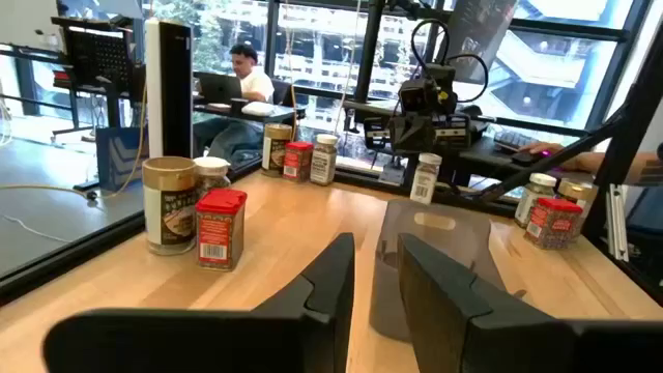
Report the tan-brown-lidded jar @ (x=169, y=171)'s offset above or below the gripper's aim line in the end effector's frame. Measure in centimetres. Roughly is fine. down by 5 centimetres
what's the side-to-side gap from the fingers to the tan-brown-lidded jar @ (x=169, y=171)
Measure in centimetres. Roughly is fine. left by 20 centimetres
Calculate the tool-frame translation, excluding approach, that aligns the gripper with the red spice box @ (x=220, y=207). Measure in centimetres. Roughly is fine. left by 14 centimetres, down by 9 centimetres
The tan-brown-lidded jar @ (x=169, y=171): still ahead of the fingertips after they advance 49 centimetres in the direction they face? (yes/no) no
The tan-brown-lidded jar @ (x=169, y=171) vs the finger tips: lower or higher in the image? higher
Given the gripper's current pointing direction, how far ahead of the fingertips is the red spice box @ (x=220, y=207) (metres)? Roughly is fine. 0.25 metres
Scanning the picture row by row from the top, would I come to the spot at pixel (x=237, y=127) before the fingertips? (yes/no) yes
